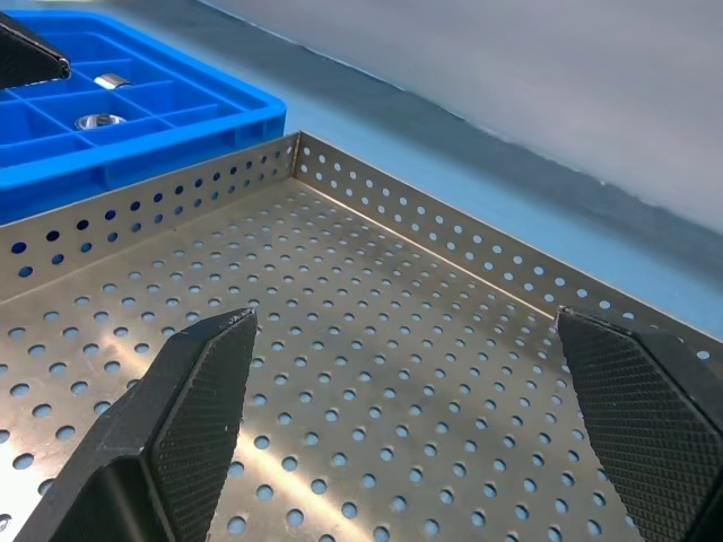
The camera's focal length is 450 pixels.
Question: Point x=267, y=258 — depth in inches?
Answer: ~11.5 in.

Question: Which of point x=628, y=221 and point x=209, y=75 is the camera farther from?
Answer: Point x=628, y=221.

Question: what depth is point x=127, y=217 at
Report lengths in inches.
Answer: ~10.3 in.

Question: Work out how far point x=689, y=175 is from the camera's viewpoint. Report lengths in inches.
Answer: ~18.9 in.

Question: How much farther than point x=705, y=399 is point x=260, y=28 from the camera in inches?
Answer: ~24.0 in.

